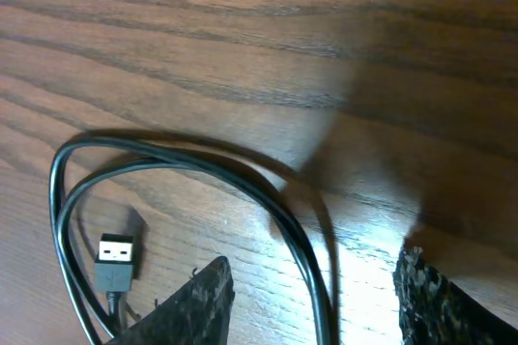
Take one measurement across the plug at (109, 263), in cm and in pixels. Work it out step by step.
Real size ≈ 1.5 cm
Opposite edges: (95, 263), (132, 263)
Apparent size = 132 − 95 = 37 px
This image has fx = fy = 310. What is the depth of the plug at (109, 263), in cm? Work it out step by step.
Depth = focal length × real size ÷ apparent size = 310 × 1.5 ÷ 37 = 12.6 cm
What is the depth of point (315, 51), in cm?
8.6
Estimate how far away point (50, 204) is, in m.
0.146
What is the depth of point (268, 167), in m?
0.103
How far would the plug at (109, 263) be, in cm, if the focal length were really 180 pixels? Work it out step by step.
Depth = focal length × real size ÷ apparent size = 180 × 1.5 ÷ 37 = 7.3 cm
